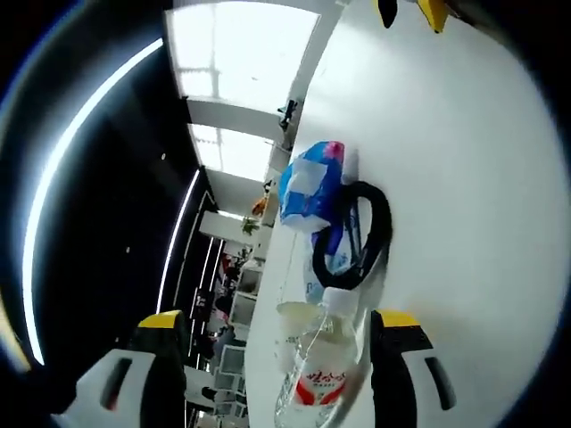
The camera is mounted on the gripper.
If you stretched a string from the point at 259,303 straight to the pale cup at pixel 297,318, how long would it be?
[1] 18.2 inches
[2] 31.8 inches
2

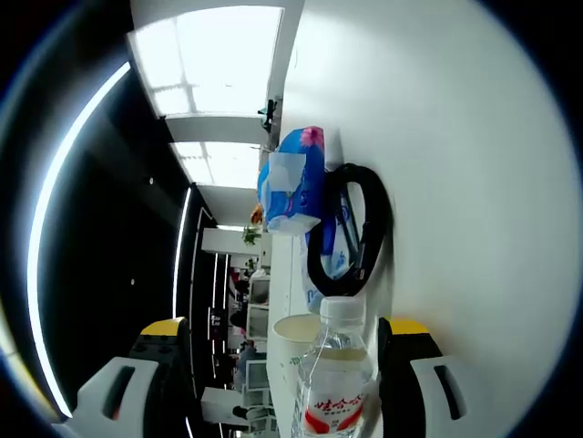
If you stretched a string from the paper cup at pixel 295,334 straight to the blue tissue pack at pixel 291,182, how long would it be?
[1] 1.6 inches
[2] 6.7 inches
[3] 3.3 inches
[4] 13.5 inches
2

